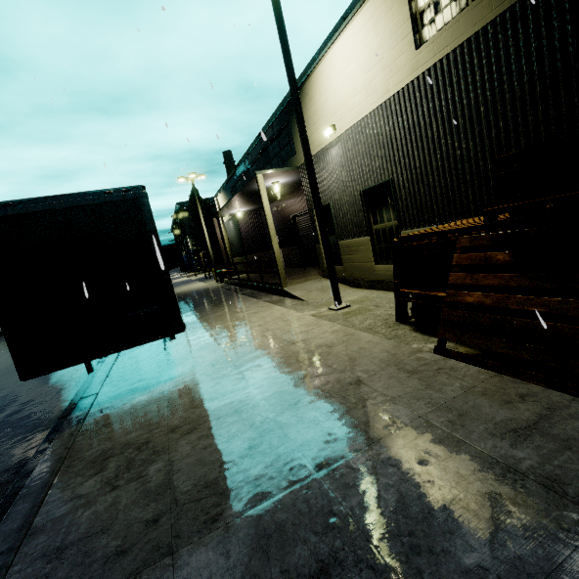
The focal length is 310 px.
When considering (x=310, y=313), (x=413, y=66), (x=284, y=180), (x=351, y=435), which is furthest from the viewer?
(x=284, y=180)

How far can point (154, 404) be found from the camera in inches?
203

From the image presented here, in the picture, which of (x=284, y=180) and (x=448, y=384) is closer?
(x=448, y=384)

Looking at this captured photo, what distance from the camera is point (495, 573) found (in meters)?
1.77

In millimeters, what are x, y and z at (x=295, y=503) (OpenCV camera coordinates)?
(56, 1744, 2582)

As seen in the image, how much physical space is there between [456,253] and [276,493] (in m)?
4.47

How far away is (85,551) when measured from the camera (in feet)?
8.62

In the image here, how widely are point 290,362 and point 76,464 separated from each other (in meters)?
3.21

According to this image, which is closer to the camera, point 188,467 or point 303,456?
point 303,456

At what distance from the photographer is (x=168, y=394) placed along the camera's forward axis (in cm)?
542

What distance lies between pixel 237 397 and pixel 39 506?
7.69 ft

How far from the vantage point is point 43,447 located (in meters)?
5.02

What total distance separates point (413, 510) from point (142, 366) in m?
6.76

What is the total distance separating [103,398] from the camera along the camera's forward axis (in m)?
5.97

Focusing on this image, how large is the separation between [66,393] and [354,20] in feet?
40.0

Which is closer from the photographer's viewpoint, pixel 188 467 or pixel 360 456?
pixel 360 456

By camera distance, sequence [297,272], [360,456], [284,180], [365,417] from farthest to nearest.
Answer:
[297,272], [284,180], [365,417], [360,456]

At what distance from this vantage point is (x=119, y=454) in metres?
3.94

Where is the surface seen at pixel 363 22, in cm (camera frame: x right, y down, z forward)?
(198, -713, 818)

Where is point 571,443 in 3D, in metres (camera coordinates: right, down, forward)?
(2.28, 1.25, 2.49)

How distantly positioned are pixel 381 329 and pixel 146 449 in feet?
16.2

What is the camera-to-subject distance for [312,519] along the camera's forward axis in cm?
239

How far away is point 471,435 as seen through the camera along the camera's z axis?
2836 mm
